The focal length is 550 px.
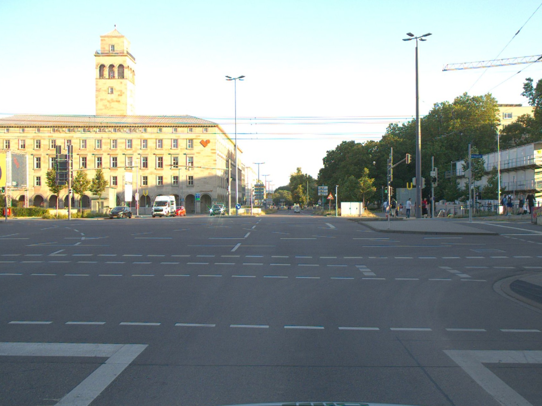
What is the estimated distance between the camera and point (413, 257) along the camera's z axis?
1559 centimetres

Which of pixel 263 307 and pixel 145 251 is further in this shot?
pixel 145 251

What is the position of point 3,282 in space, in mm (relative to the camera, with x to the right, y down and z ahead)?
(-5258, 1494, 11030)

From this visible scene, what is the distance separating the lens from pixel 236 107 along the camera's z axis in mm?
59034

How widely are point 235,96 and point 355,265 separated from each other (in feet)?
154

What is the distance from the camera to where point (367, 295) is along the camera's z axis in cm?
967

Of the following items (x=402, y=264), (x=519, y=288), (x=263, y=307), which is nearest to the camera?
(x=263, y=307)

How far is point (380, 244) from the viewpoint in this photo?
19627mm

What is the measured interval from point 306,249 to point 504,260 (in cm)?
610

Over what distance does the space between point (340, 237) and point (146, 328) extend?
16.8 metres

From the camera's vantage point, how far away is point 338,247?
61.0 ft

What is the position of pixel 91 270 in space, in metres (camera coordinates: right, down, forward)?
(-4.13, 1.49, 12.85)

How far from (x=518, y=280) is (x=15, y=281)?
34.6 feet

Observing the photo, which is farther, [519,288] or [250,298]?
[519,288]

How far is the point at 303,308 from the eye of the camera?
838 cm

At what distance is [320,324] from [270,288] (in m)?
3.08

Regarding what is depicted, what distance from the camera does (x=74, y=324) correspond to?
7.20m

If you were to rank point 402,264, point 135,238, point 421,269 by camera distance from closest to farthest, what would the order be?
point 421,269, point 402,264, point 135,238

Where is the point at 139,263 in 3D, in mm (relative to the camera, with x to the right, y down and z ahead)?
(-3417, 1496, 14463)

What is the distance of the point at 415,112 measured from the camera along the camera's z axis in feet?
148

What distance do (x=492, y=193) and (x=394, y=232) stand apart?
50018 mm

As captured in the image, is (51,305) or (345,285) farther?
(345,285)

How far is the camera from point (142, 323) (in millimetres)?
7287
